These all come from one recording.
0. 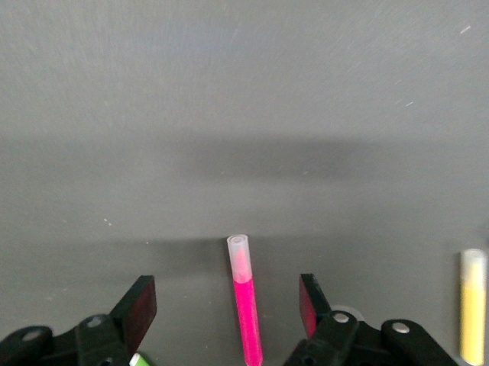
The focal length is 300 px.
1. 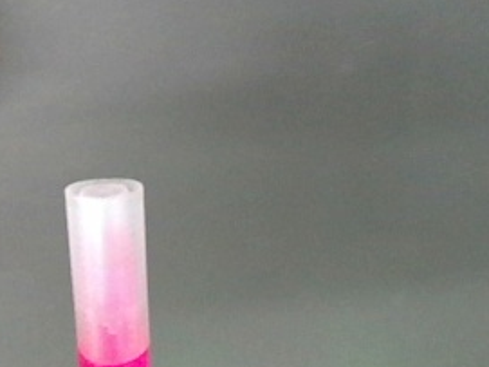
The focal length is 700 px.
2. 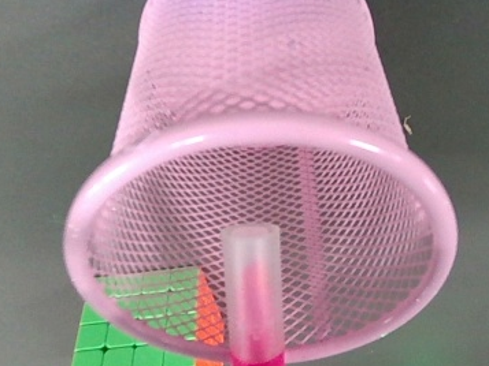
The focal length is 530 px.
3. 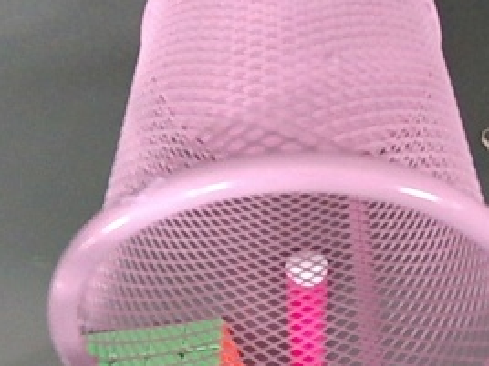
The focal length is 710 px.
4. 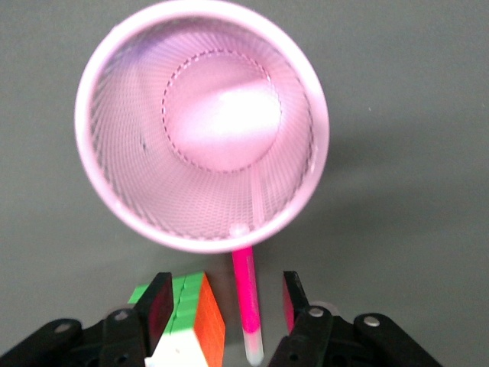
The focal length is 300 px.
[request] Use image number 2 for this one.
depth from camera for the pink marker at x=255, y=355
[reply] The camera is 13.4 cm from the pink marker at x=255, y=355.
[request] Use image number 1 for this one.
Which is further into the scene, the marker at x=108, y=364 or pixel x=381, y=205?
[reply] Pixel x=381, y=205 is deeper.
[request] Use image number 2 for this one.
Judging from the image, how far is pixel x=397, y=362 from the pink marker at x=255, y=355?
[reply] I get 25.5 cm.
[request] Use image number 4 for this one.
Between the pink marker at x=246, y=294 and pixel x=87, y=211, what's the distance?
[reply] 13.3 cm
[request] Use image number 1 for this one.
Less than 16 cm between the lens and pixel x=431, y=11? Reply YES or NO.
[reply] NO
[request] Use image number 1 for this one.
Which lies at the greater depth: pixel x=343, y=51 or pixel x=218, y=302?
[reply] Pixel x=218, y=302, by depth.
